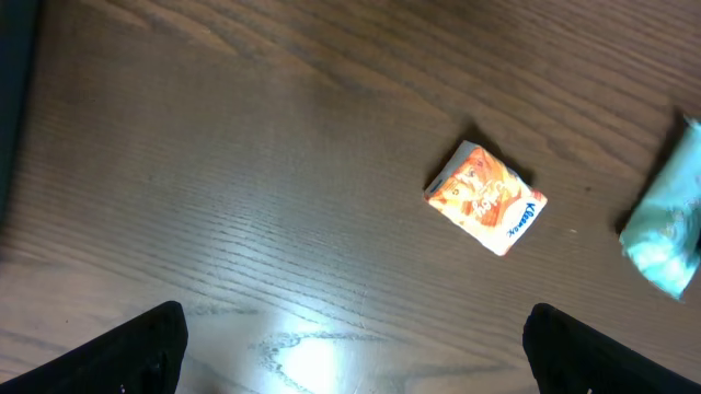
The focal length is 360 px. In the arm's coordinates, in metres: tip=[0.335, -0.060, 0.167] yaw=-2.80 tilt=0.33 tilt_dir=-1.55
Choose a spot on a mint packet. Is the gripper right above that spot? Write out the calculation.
Mint packet: pixel (668, 226)
Spot straight below the gripper: (327, 209)
Error right in the picture ≈ 0.269 m
Error up in the picture ≈ -0.013 m
Picture right, in the arm's axes = (cos(yaw), sin(yaw)) = (cos(-2.80), sin(-2.80)) = (-0.942, -0.335)
Picture up, in the arm's axes = (-sin(yaw), cos(yaw)) = (0.335, -0.942)
Move = error right * picture right + error up * picture up = 0.269 * (-0.942, -0.335) + (-0.013) * (0.335, -0.942) = (-0.258, -0.078) m
New position = tip + move = (0.335, -0.060) + (-0.258, -0.078) = (0.077, -0.138) m
Distance to move = sqrt((-0.258)^2 + (-0.078)^2) = 0.270 m
Lined up (within 0.02 m)? 0.270 >= 0.02, so no
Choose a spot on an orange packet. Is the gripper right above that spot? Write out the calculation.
Orange packet: pixel (485, 197)
Spot straight below the gripper: (327, 209)
Error right in the picture ≈ 0.108 m
Error up in the picture ≈ 0.012 m
Picture right, in the arm's axes = (cos(yaw), sin(yaw)) = (cos(-2.80), sin(-2.80)) = (-0.942, -0.335)
Picture up, in the arm's axes = (-sin(yaw), cos(yaw)) = (0.335, -0.942)
Move = error right * picture right + error up * picture up = 0.108 * (-0.942, -0.335) + 0.012 * (0.335, -0.942) = (-0.098, -0.047) m
New position = tip + move = (0.335, -0.060) + (-0.098, -0.047) = (0.237, -0.107) m
Distance to move = sqrt((-0.098)^2 + (-0.047)^2) = 0.109 m
Lined up (within 0.02 m)? 0.109 >= 0.02, so no
